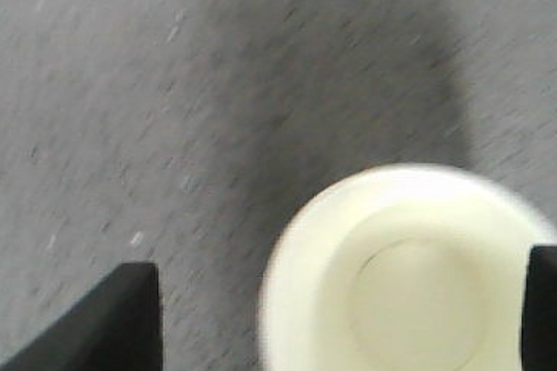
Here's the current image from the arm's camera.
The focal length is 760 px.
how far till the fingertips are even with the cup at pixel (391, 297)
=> That'd be 174 millimetres.
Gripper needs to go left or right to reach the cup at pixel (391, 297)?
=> Right, no doubt.
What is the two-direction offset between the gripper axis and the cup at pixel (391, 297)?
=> You'd move 24 millimetres to the right and 123 millimetres down.
